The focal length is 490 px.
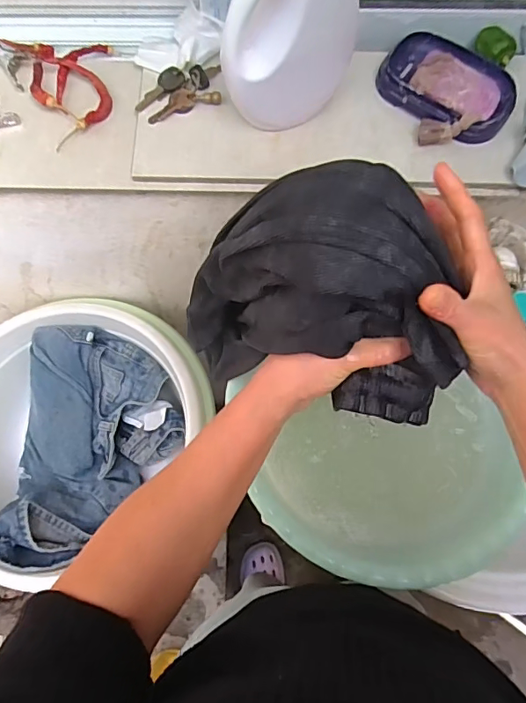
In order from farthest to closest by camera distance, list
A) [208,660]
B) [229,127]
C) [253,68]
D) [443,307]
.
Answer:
[229,127], [253,68], [208,660], [443,307]

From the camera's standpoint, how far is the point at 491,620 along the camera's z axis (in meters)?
1.26

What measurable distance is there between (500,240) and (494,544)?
32.0cm

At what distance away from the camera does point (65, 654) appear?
0.30m

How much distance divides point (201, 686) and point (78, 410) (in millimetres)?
533

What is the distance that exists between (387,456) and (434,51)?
0.46 meters

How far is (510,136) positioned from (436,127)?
0.285 feet

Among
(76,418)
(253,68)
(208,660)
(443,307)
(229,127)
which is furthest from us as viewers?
(76,418)

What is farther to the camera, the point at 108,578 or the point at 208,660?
the point at 208,660

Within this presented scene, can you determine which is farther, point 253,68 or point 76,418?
point 76,418

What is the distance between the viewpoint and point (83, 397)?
78.9 centimetres

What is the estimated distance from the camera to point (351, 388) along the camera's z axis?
1.189ft

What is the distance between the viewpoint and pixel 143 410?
2.530 ft

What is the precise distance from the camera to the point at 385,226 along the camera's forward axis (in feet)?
0.97

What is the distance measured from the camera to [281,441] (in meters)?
0.57

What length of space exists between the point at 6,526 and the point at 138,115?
0.56 m

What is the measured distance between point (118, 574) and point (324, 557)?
237 mm

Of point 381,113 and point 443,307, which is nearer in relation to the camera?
point 443,307

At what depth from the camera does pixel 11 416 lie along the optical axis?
0.80 meters

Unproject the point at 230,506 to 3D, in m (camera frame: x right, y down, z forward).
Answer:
(-0.024, 0.111, 0.350)

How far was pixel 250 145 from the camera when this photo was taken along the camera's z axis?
0.53 metres

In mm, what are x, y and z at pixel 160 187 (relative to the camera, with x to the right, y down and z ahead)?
(-112, -180, 535)

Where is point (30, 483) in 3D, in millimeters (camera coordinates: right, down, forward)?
(-384, 217, 807)
